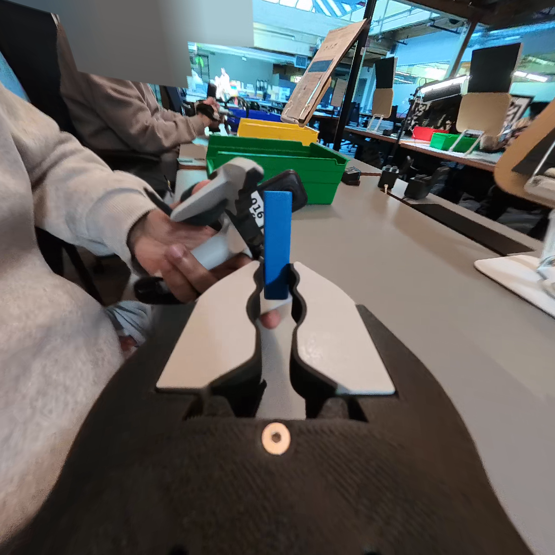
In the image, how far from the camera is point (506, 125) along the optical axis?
7.163ft

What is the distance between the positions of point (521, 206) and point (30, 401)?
8.065ft

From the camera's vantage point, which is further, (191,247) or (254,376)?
(191,247)

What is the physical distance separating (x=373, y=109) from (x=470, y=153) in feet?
3.886

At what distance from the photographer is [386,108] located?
2.353 m

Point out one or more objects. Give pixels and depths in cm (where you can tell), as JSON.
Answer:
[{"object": "yellow bin", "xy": [276, 130], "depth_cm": 82.5}, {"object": "grey table", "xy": [390, 270], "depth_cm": 36.0}, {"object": "blue block", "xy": [277, 240], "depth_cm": 12.7}, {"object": "green bin", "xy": [276, 168]}]

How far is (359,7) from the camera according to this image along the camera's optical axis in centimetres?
481.9

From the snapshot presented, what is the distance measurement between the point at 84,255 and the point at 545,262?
74.36 inches

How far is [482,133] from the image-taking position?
63.42 inches

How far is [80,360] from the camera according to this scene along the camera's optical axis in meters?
0.215

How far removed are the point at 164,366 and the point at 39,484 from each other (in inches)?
6.80

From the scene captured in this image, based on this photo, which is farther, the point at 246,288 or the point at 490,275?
the point at 490,275

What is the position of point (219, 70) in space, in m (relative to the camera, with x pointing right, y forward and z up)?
(-1.241, 4.984, 4.427)

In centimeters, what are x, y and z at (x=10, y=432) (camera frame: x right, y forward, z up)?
(-17.5, 15.3, -10.2)

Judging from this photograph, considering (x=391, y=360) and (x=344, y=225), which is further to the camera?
(x=344, y=225)

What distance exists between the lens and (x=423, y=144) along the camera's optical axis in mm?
2115

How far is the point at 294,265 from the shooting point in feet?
0.408

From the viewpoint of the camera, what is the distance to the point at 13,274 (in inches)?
8.34
